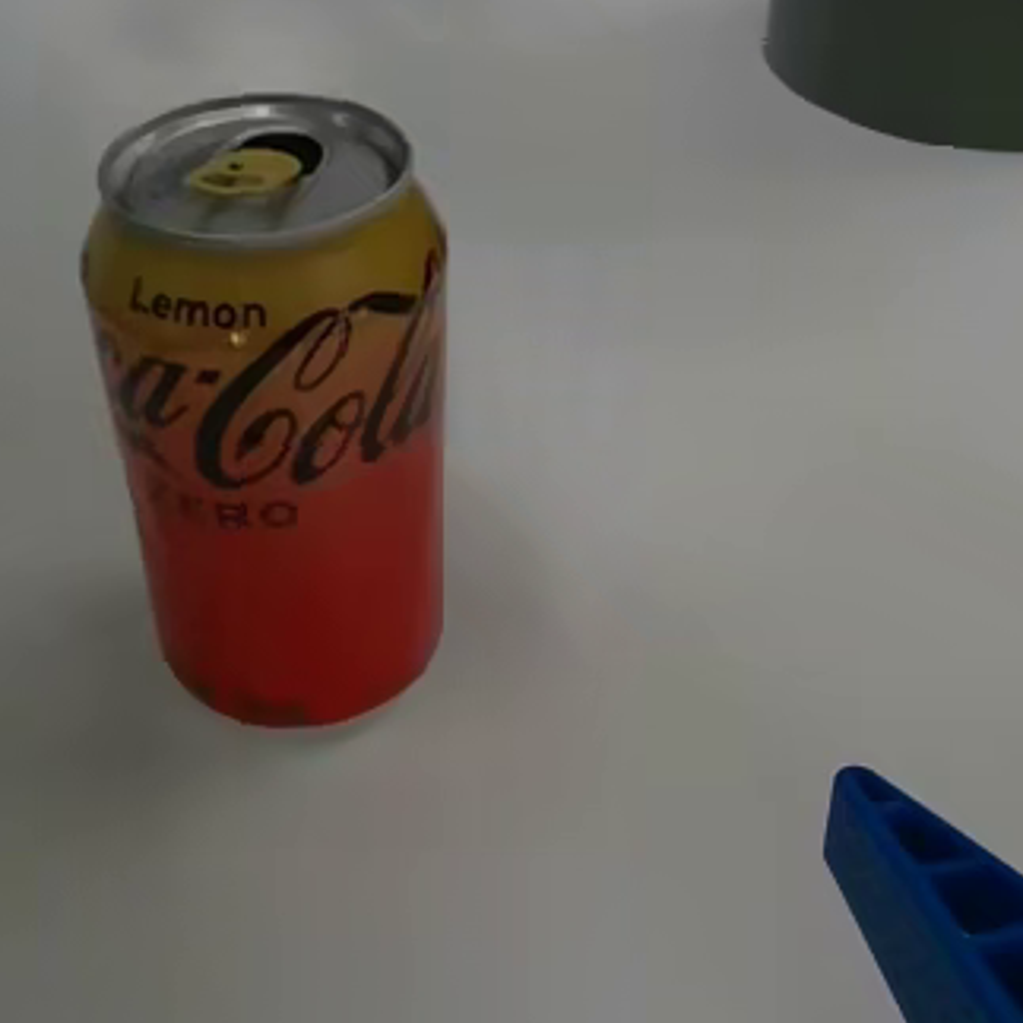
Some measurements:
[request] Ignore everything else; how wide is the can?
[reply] around 61mm
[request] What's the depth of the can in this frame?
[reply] around 207mm
